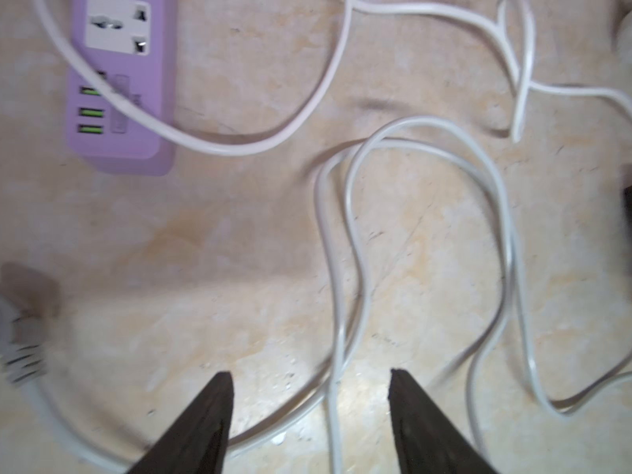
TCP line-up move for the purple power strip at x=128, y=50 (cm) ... left: 11 and up: 11
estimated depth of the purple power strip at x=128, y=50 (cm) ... 16
